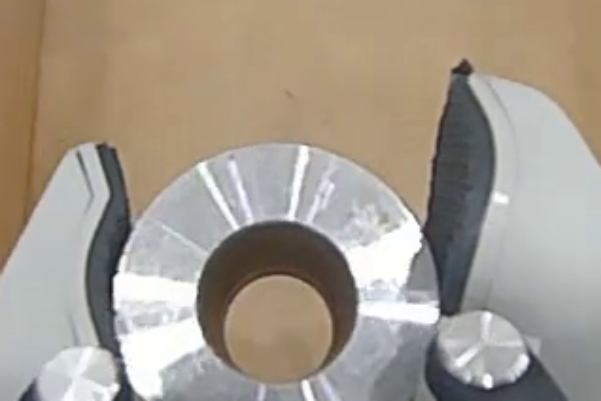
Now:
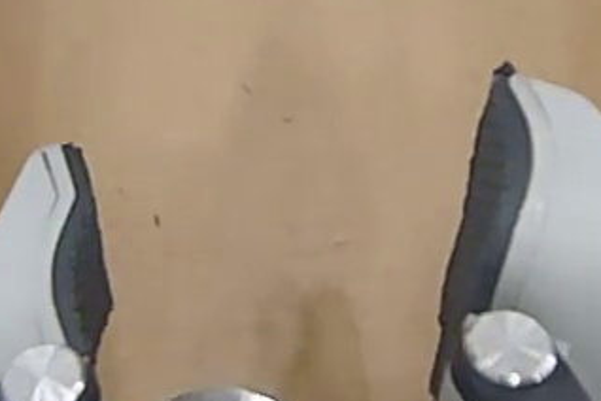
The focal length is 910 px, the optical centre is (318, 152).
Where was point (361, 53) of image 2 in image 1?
[390, 65]
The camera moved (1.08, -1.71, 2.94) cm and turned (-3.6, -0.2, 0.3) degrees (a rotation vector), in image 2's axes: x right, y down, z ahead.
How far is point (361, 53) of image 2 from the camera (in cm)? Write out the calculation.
Same point in image 1: (390, 65)
Lens distortion: small
Corrected for the turn = (390, 65) rotated by (3.6, 0.2, -0.3) degrees = (393, 6)
Parallax in y = 6 - 53 = -47 px
Pixels from centre = 6 - 152 = -146 px
Depth = (focal length * move down - pixels from centre * move ahead) / parallax = (910 * (-1.71) - (-146) * 2.94) / (-47) = (-1556.1 - (-429.24)) / (-47) = -1126.86 / (-47) = 24.0 cm
